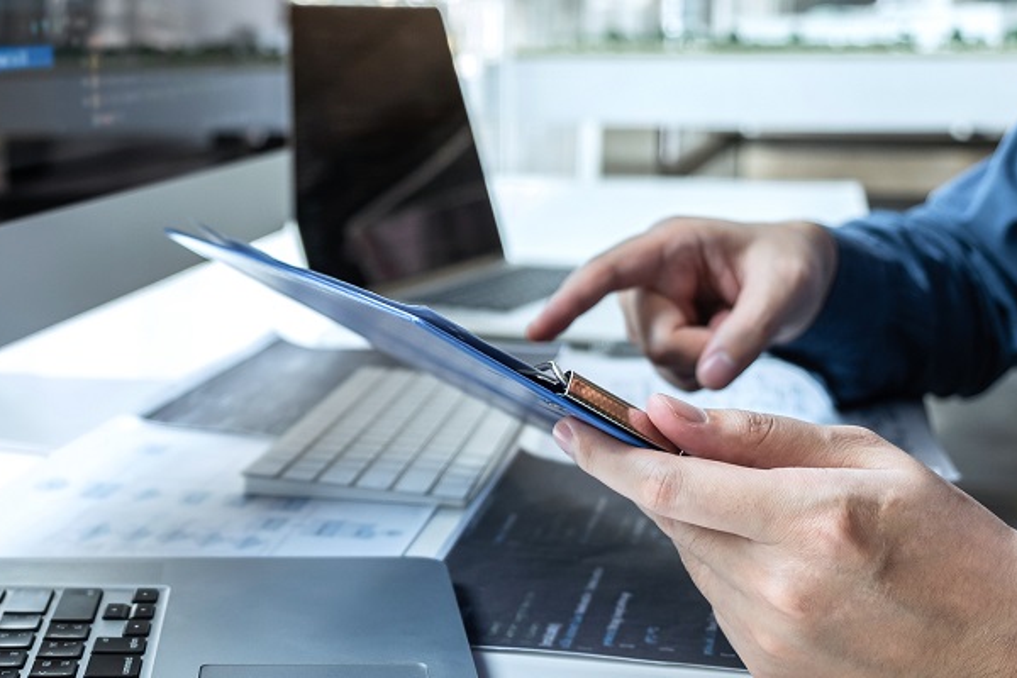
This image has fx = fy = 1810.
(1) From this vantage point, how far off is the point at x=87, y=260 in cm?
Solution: The depth is 110.2 centimetres.
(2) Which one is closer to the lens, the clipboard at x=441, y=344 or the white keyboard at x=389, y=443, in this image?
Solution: Pretty sure it's the clipboard.
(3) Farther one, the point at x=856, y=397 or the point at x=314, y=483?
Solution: The point at x=856, y=397, by depth.
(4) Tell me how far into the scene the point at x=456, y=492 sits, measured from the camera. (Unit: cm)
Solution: Close to 96.9 centimetres.
